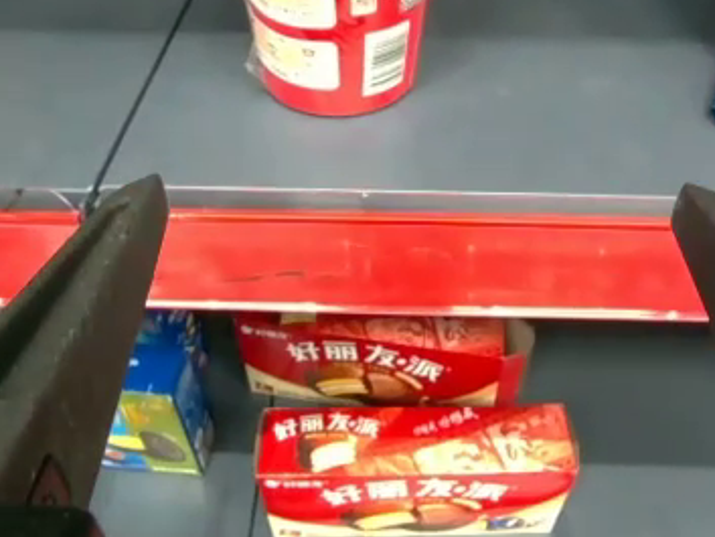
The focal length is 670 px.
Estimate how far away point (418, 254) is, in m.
0.245
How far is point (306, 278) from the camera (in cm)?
25.0
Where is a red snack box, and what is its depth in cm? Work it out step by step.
Location: (369, 473)
Opposite edges: (256, 474), (576, 467)
Apparent size = sqrt((576 - 256)**2 + (474 - 467)**2) = 320 px
Actual size ~ 23.0 cm
Distance from the camera = focal length * actual size / apparent size = 670 * 23.0 / 320 = 48.2 cm
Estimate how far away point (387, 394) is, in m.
0.569
